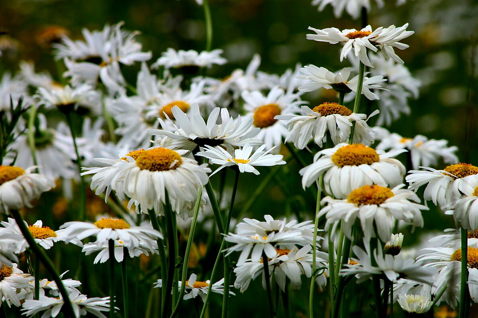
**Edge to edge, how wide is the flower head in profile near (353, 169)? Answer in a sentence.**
The real-world width of the flower head in profile near (353, 169) is close to 5.4cm.

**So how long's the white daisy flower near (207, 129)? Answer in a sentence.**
From one end to the other, the white daisy flower near (207, 129) is roughly 6.4cm.

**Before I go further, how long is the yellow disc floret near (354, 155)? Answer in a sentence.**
Lengthwise, the yellow disc floret near (354, 155) comes in at around 2.4cm.

